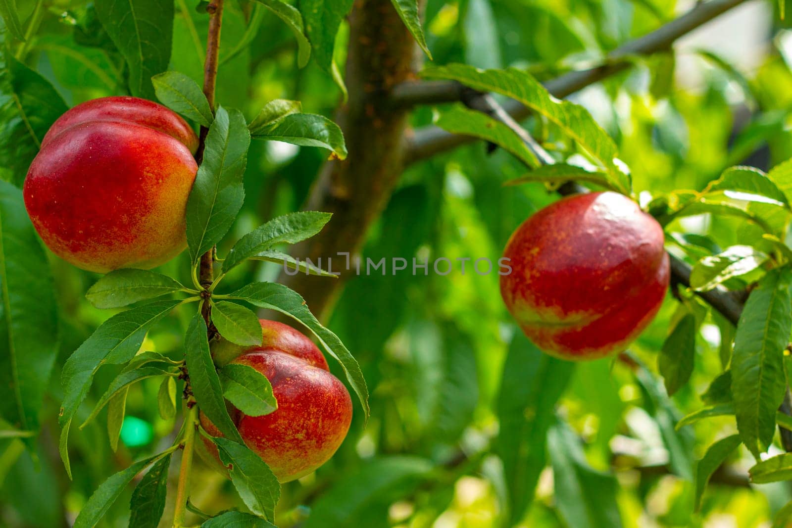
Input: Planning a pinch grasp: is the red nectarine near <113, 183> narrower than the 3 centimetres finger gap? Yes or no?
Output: No
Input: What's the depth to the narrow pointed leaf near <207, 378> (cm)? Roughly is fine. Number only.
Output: 38
